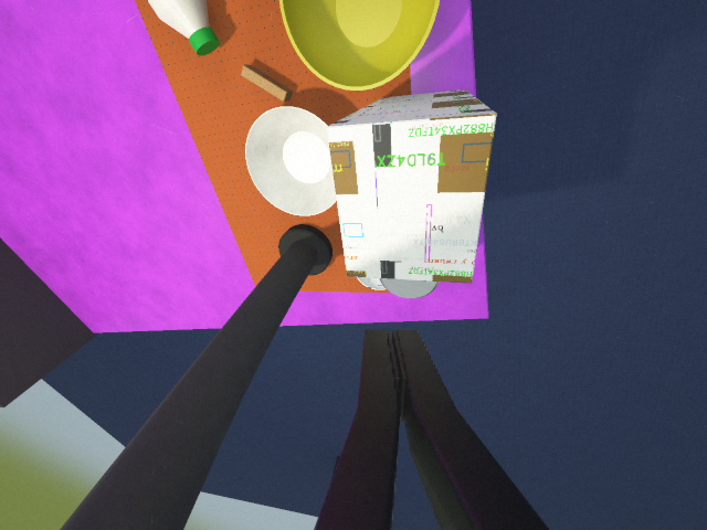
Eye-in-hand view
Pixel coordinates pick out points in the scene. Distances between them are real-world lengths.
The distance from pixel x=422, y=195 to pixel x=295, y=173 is 28cm.
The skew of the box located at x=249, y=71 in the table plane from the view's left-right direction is 28°.
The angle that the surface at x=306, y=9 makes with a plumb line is 36°.
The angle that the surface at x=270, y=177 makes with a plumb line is 38°.
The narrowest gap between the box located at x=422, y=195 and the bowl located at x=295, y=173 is 4cm.
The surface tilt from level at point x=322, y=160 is 0°.
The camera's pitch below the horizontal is 54°.
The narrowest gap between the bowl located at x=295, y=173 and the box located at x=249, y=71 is 2cm.
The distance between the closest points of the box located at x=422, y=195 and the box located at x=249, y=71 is 11cm.
